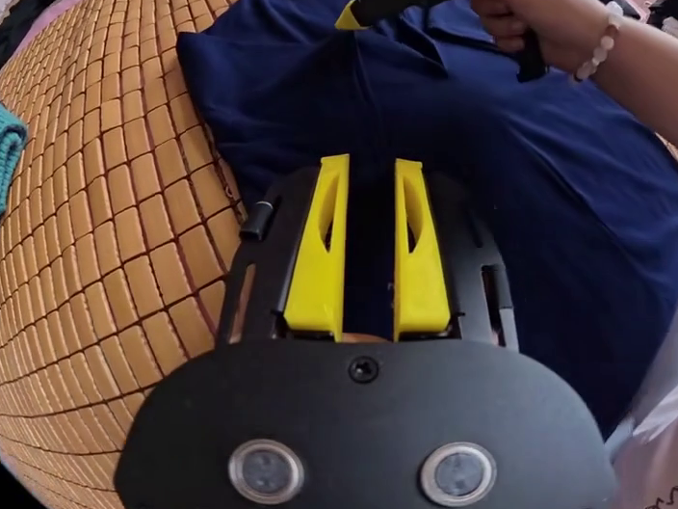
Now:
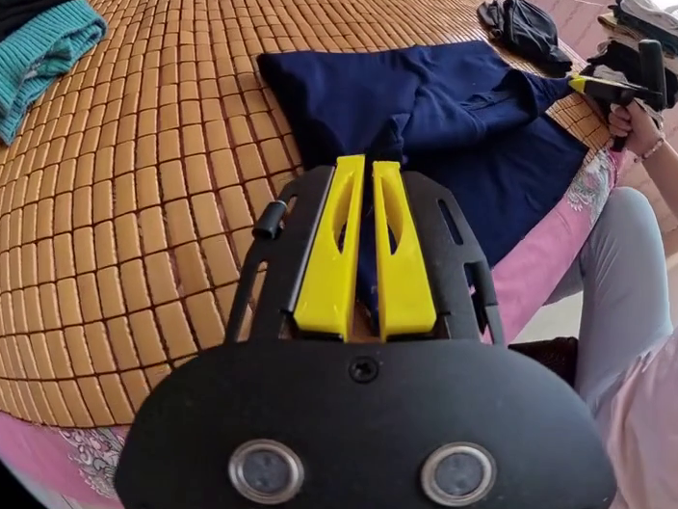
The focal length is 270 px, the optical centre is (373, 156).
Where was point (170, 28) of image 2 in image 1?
[90, 99]
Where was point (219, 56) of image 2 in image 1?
[156, 138]
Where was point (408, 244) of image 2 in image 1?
moved
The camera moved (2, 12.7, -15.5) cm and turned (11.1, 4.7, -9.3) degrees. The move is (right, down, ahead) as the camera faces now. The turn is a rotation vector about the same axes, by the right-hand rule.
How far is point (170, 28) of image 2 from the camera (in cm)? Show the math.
Same point in image 1: (90, 99)
Lens distortion: too large to triangulate
Depth by eye ≈ 32.6 cm
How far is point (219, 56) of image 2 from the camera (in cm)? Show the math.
Same point in image 1: (156, 138)
Lens distortion: too large to triangulate
Depth by eye ≈ 32.6 cm
